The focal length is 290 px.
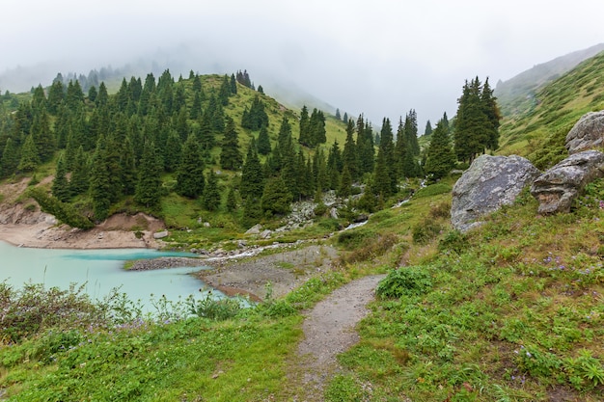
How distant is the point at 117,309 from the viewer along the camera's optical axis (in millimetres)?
12039

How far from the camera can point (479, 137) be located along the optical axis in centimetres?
4950

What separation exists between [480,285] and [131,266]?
1556 inches

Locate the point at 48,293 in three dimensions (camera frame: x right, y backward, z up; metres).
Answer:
(-11.39, -12.95, -4.16)

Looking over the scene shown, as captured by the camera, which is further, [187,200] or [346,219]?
[187,200]

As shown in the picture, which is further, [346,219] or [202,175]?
[202,175]

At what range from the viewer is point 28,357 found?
29.1 ft

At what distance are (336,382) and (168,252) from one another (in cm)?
4823

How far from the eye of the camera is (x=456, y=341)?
696 cm

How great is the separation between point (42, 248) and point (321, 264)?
5198cm

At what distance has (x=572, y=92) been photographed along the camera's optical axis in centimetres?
6912

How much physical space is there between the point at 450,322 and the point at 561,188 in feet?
27.4

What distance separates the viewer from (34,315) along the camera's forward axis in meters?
12.0

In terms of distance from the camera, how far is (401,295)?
10688 mm

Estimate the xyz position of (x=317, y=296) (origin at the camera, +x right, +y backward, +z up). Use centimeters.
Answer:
(71, -1280, -425)

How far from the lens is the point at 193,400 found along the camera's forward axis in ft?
20.7

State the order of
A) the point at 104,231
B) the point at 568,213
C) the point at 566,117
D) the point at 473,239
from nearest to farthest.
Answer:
1. the point at 568,213
2. the point at 473,239
3. the point at 566,117
4. the point at 104,231

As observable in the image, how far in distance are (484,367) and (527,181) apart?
13915mm

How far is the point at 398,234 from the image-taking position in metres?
28.9

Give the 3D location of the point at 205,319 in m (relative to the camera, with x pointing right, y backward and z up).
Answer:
(-3.63, -10.89, -4.49)

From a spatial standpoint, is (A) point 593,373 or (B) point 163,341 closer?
(A) point 593,373

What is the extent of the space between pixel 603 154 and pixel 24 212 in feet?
314

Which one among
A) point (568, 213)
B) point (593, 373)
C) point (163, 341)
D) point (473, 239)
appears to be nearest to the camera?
point (593, 373)
